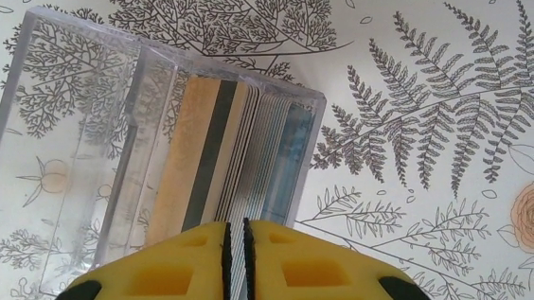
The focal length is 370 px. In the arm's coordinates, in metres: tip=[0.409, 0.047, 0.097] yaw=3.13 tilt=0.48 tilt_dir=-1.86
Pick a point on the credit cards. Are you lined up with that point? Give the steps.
Credit cards: pixel (250, 149)
Where the gripper would land: (211, 178)
Error right in the image ≈ 0.019 m
Error up in the image ≈ 0.013 m
Image right, in the arm's axes = (cos(yaw), sin(yaw)) = (cos(3.13), sin(3.13)) = (-1.000, 0.012)
Image up, in the arm's axes = (-sin(yaw), cos(yaw)) = (-0.012, -1.000)
Move = error right · image right + error up · image up = 0.019 · (-1.000, 0.012) + 0.013 · (-0.012, -1.000) = (-0.019, -0.013) m
Goal = tip + move = (0.409, 0.047) + (-0.019, -0.013) = (0.390, 0.034) m
Length of the move = √((-0.019)² + (-0.013)²) = 0.023 m
Lined up (within 0.02 m)? 0.023 ≥ 0.02, so no
